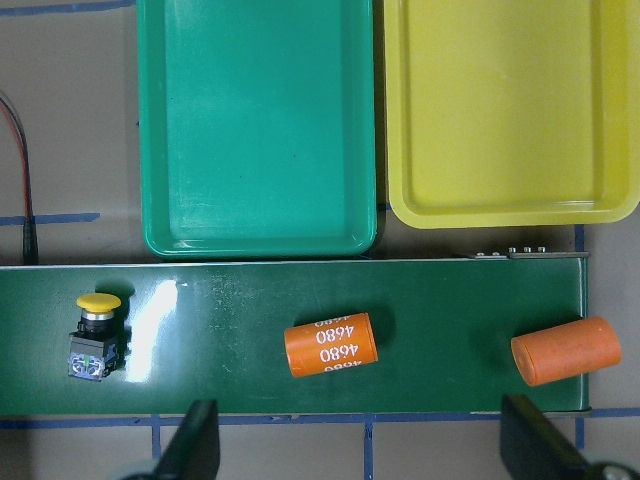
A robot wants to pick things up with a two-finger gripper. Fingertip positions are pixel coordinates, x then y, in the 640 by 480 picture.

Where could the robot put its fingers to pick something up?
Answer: [[552, 314], [570, 381]]

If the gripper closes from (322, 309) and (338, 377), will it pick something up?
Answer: Yes

